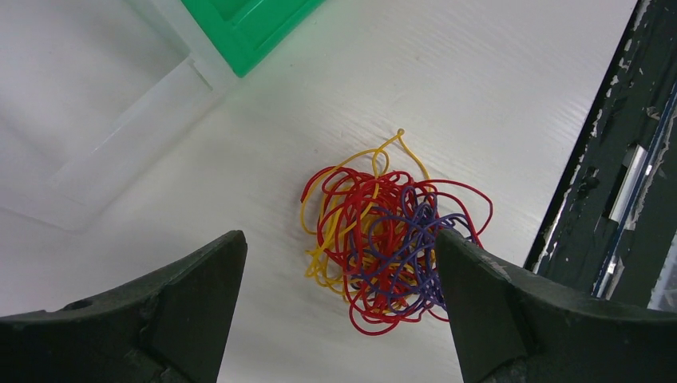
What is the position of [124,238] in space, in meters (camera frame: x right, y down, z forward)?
(-0.136, 0.029, 0.212)

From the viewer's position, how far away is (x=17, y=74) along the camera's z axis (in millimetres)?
199

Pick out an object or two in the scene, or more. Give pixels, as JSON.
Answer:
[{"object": "cables", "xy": [391, 246]}]

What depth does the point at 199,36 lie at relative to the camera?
169mm

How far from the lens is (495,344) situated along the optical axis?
90mm

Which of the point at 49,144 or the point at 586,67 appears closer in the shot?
the point at 49,144

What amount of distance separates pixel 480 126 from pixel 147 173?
0.235 m

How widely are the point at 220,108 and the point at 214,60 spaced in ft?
0.153

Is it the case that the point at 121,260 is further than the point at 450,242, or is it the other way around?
the point at 121,260

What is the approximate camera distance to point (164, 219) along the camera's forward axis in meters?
0.217

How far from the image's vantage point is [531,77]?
0.272 metres

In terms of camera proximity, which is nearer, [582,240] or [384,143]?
[384,143]

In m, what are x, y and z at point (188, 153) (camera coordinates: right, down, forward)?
(-0.100, -0.025, 0.220)

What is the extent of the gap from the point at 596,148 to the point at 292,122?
251 millimetres

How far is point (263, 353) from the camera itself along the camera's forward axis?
230 millimetres

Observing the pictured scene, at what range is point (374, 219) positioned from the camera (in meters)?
0.199

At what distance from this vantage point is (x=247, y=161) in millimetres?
227

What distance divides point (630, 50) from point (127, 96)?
0.392 meters
